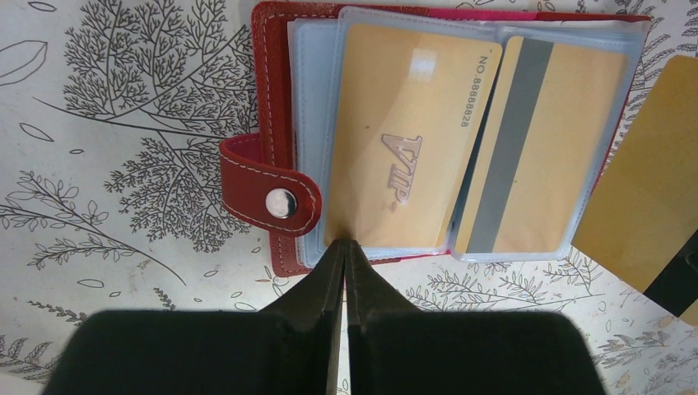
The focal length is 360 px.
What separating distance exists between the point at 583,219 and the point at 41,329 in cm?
23.1

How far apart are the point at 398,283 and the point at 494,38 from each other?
0.375ft

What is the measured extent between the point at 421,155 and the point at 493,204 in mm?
44

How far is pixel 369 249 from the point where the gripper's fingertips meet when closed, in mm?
10

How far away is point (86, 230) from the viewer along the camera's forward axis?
0.416 ft

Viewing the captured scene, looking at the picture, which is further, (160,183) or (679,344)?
(679,344)

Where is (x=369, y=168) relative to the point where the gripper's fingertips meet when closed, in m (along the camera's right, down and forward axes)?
(0.009, -0.031, -0.018)

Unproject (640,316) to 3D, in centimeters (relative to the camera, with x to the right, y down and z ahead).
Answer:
(20.3, 8.1, 24.5)

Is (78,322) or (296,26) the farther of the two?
(78,322)

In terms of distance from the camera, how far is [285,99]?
0.12 metres

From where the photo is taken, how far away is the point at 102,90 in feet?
0.36

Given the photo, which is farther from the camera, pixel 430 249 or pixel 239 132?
pixel 430 249

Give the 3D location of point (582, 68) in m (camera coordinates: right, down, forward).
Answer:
(0.087, -0.050, 0.132)

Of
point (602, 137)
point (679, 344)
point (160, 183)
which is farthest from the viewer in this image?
point (679, 344)

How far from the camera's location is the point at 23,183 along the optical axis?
11.5cm

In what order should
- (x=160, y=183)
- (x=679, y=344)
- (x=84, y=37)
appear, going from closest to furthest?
(x=84, y=37), (x=160, y=183), (x=679, y=344)

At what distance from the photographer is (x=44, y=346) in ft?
0.47

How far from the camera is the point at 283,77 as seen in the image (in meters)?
0.11

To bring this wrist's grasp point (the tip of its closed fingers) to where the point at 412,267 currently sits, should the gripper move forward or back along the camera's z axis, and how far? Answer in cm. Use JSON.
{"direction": "forward", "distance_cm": 2.4}

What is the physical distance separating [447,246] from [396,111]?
0.07 meters

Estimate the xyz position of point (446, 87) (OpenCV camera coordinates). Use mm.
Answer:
(33, -39, 121)

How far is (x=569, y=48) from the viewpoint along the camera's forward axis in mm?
127

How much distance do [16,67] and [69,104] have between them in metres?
0.01

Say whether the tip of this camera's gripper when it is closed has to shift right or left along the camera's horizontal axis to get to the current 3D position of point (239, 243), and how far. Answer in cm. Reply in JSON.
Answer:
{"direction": "left", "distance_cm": 4.3}

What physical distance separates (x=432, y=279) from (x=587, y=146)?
0.09m

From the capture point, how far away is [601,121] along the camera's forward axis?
0.481 feet

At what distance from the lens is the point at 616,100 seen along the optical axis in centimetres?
14.4
